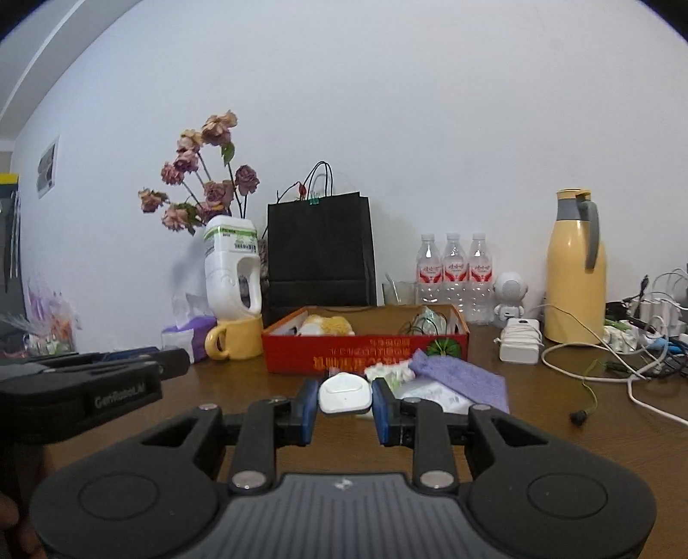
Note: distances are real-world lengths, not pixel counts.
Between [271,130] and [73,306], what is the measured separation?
1.498 meters

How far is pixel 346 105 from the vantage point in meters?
0.743

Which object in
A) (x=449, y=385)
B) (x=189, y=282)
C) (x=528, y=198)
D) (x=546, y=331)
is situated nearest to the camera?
(x=449, y=385)

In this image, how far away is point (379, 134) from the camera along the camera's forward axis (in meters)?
0.740

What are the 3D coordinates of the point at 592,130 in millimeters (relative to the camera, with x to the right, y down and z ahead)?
(667, -482, 562)

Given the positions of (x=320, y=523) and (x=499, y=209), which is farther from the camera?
(x=499, y=209)

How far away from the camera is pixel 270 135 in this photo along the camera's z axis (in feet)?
2.687

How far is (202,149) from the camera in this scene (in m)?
0.886

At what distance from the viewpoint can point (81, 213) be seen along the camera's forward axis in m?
1.155

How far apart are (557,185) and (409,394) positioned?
2.283ft

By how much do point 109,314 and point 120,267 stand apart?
26.2 centimetres

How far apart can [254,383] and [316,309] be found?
0.269m

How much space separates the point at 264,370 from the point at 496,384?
1.236 feet

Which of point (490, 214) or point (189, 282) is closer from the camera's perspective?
point (490, 214)

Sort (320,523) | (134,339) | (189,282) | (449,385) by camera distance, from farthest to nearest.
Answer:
(134,339)
(189,282)
(449,385)
(320,523)

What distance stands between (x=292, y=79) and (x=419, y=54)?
377 mm

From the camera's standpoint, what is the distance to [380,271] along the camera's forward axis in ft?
2.697

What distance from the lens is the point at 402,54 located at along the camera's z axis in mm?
664

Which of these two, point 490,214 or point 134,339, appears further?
point 134,339

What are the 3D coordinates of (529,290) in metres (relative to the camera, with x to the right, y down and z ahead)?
(0.469, -0.047, 0.720)

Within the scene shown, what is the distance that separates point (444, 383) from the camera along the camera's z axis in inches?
13.74

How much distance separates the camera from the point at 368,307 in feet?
2.270

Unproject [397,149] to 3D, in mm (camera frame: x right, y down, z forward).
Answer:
(133, -408, 737)
